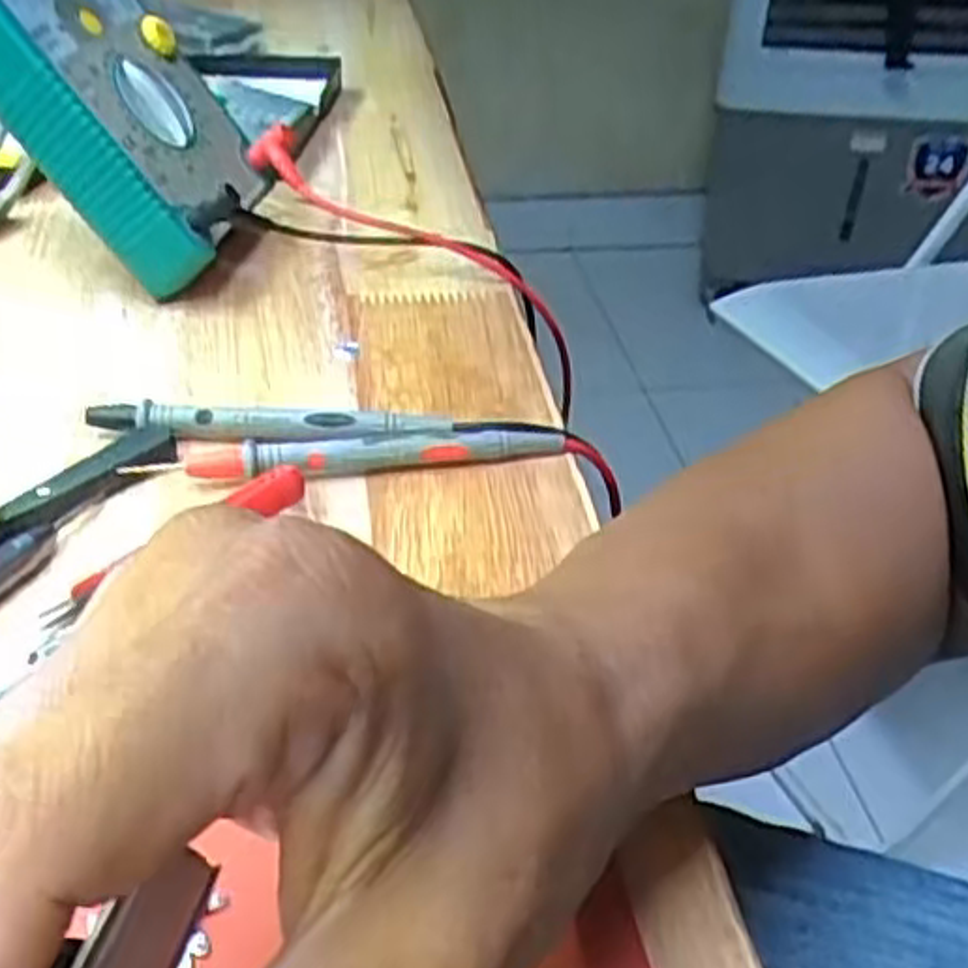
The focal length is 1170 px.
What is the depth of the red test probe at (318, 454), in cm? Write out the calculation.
Edges: (122, 469), (568, 446)
True span ≈ 15.1 cm
Span in pixels = √((568 − 122)² + (469 − 446)²) = 447 px
Depth = focal length × true span ÷ span in pixels = 1170 × 15.1 ÷ 447 = 39.5 cm
